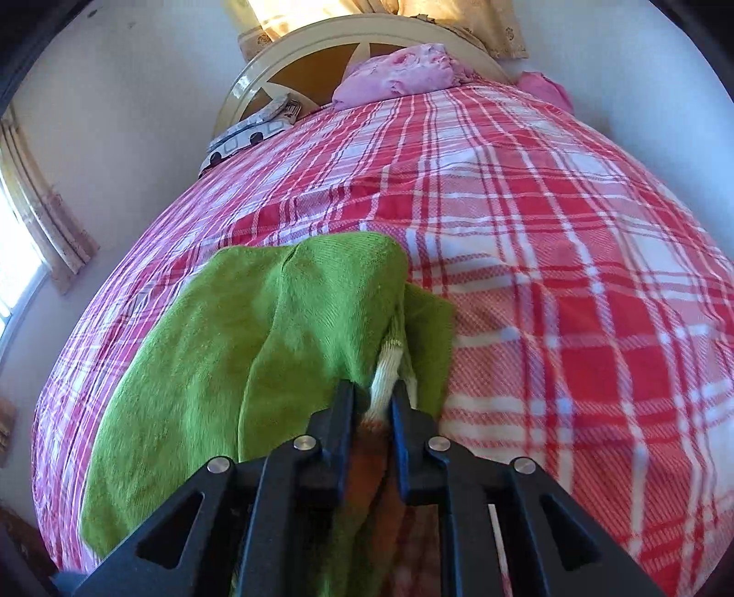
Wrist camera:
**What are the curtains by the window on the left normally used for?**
They are used to block light and give privacy.

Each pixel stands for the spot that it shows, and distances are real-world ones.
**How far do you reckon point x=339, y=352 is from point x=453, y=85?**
44.3 in

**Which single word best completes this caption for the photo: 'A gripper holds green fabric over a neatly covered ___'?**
Bed

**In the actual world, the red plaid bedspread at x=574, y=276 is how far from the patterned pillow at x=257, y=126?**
About 60.9 in.

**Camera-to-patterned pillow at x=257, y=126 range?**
Roughly 44.8 in from the viewpoint.

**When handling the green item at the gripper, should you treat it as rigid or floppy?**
Floppy

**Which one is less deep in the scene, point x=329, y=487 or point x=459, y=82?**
The closer one is point x=329, y=487.

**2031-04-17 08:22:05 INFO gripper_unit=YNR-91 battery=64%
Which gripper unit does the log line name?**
YNR-91

